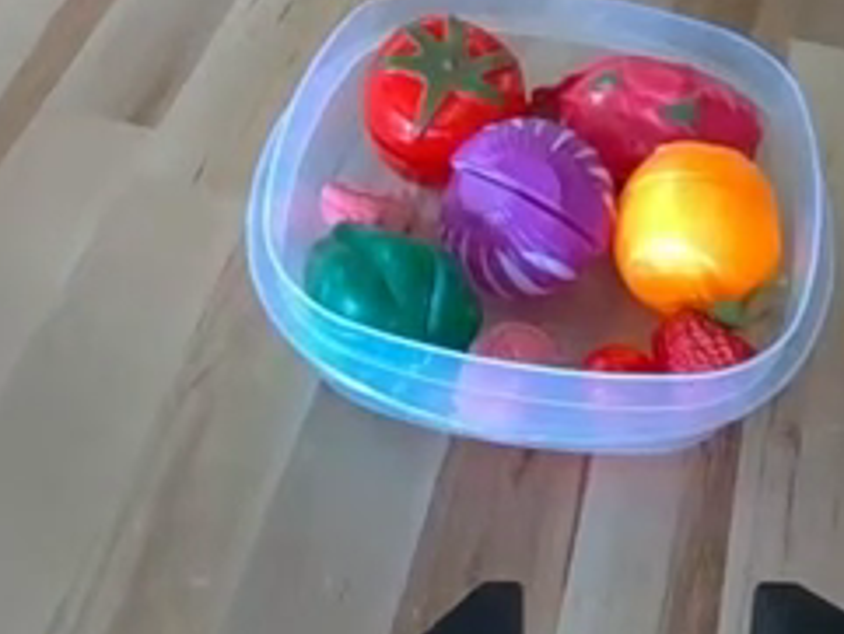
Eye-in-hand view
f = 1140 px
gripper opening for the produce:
1.9 in
